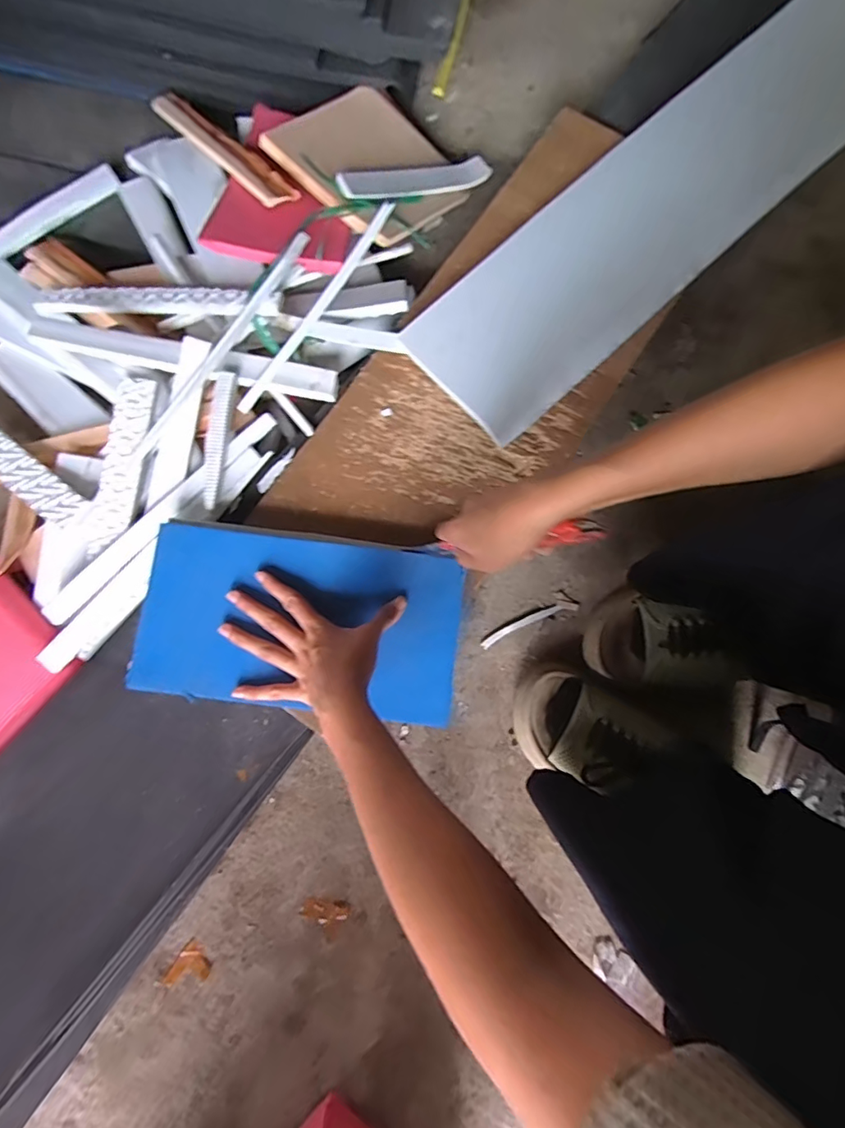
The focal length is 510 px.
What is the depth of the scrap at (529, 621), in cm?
54.9
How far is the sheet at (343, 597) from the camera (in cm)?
46.3
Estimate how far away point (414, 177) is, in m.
0.553
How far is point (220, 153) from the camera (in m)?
0.569
